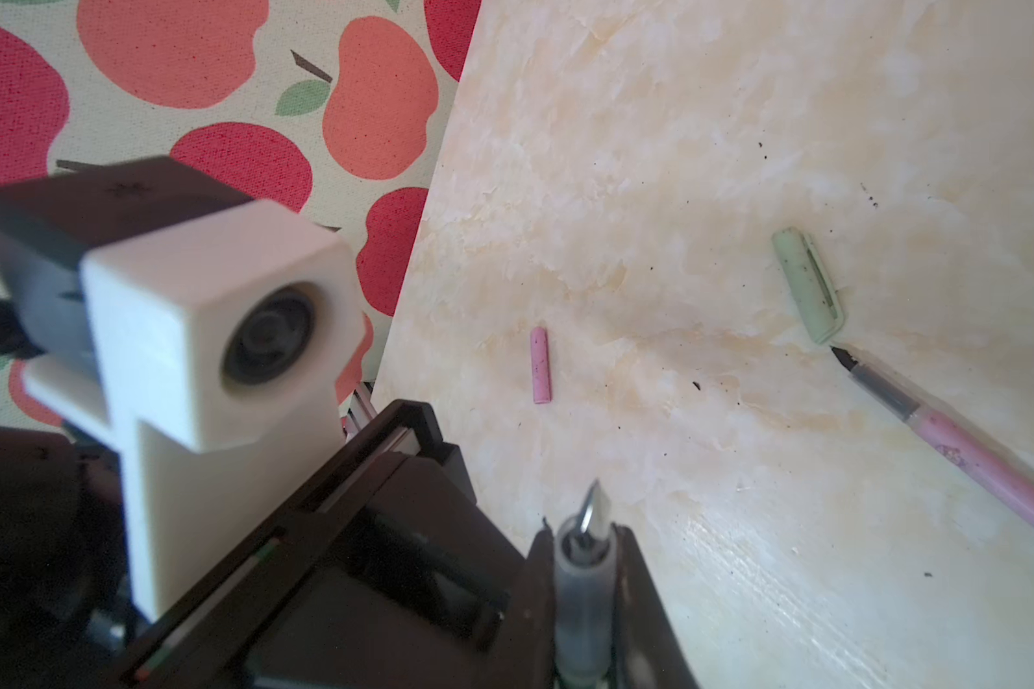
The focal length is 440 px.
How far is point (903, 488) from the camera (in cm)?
18.5
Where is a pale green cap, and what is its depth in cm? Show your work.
Pixel: (809, 287)
Edges: (785, 228), (832, 337)
Size in the image = √((832 − 785)² + (337 − 228)²) = 119 px
Real size ≈ 5.7 cm
Distance from the camera = focal length × real size / size in the image = 440 × 5.7 / 119 = 21.1 cm
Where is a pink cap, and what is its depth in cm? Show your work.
Pixel: (541, 364)
Edges: (538, 326), (543, 403)
Size in the image = √((543 − 538)² + (403 − 326)²) = 77 px
Real size ≈ 5.9 cm
Distance from the camera = focal length × real size / size in the image = 440 × 5.9 / 77 = 33.7 cm
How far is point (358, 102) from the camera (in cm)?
55.8
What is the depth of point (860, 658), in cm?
18.6
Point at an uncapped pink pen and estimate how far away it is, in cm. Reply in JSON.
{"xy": [1031, 505], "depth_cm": 15.3}
